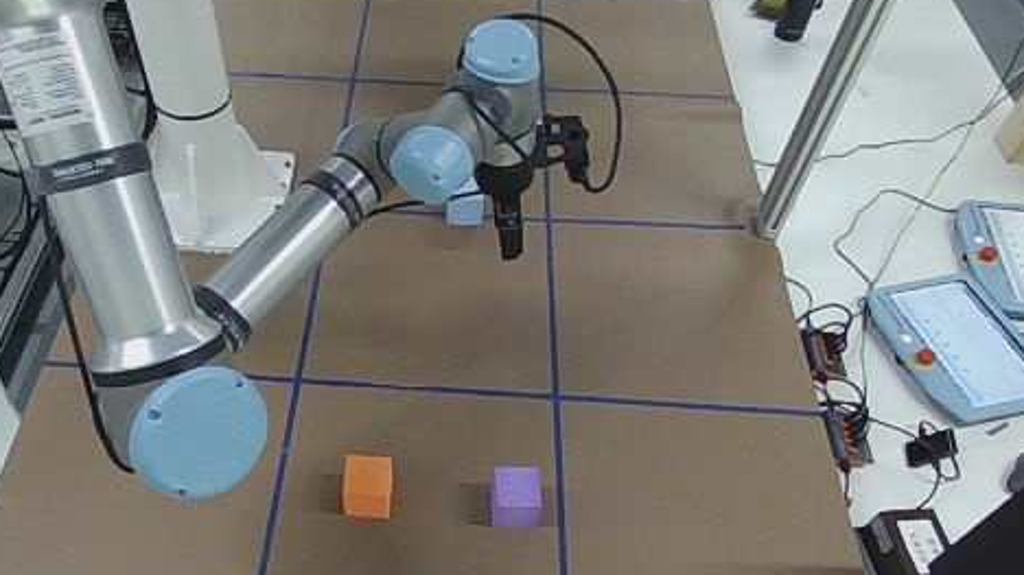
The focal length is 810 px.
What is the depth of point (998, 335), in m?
1.405
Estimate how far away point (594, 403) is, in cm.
122.6
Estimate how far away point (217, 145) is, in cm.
132.4
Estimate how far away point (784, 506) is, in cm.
112.1
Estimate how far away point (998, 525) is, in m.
0.899
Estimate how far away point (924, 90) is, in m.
1.869
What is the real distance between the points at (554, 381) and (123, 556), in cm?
67.6
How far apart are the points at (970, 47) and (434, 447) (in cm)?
179.1
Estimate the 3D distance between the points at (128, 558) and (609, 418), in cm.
71.4
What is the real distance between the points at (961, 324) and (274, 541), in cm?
124.1
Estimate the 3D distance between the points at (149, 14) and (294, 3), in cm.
85.1
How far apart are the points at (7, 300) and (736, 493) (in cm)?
201.8
